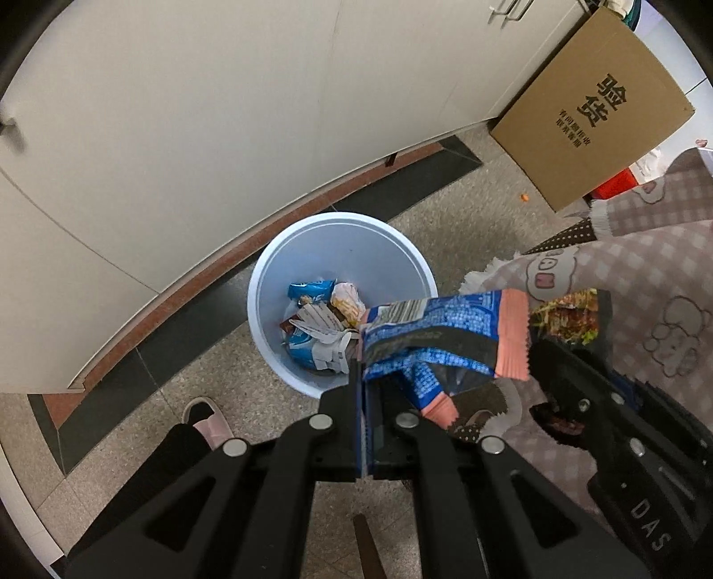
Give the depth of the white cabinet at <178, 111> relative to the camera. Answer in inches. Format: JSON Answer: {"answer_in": 7.3}
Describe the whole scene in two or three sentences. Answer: A black gripper holds a blue and salmon-coloured wrapper near a pale blue bin that already has some crumpled wrappers in it. The bin stands on a speckled floor beside white cabinet doors, with a cardboard box in the upper right corner. Checked fabric with cartoon figures hangs on the right, and someone's foot in a pink shoe or slipper is visible at the lower left.
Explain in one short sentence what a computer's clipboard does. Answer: It temporarily stores copied or cut data so that it can be pasted elsewhere.
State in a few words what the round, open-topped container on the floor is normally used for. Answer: Holding trash
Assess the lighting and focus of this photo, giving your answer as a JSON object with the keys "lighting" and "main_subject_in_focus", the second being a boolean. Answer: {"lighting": "fairly even indoor light", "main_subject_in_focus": true}
